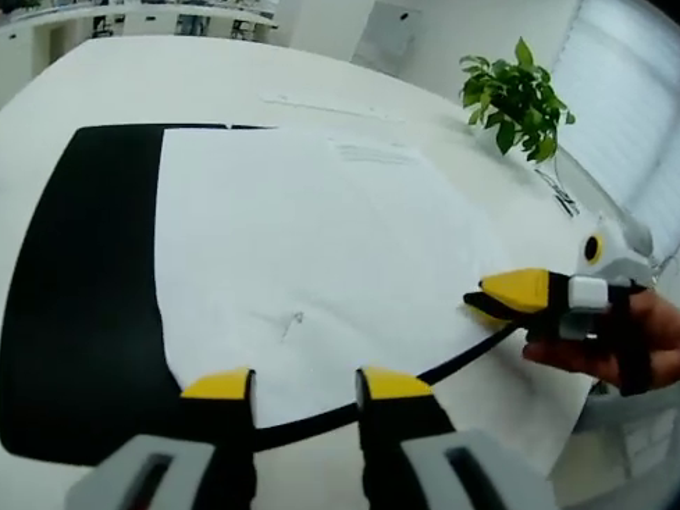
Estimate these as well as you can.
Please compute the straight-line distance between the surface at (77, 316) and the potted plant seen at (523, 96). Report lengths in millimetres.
around 995 millimetres

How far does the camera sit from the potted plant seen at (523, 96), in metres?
around 0.636 metres

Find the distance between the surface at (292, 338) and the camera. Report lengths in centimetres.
around 16.1 centimetres

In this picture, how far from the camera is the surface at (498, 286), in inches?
around 7.2 inches

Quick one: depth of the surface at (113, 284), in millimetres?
around 136 millimetres

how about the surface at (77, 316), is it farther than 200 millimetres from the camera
no

